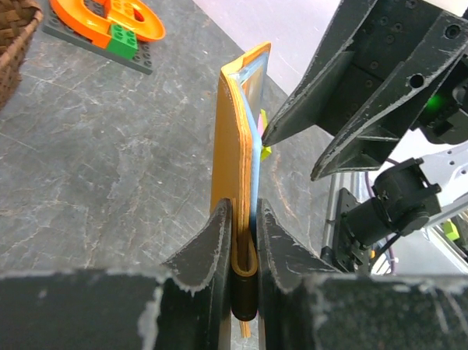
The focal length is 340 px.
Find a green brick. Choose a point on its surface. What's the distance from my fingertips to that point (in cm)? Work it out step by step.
Where the fingertips would meet: pixel (245, 206), depth ≈ 14.9 cm
Green brick: pixel (121, 47), depth ≈ 39.8 cm
Ahead = object depth - fingertip depth = 39.8 - 14.9 = 24.9 cm
Right of the fingertips ≈ -15.1 cm
Down from the fingertips ≈ -15.8 cm
Distance = √(ahead² + right² + down²) = √(24.9² + (-15.1)² + (-15.8)²) = 33.1 cm
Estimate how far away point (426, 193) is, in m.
0.444
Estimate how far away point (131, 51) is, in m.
0.406
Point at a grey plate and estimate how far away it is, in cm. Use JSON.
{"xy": [63, 31], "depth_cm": 36.8}
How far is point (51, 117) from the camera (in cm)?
30.3
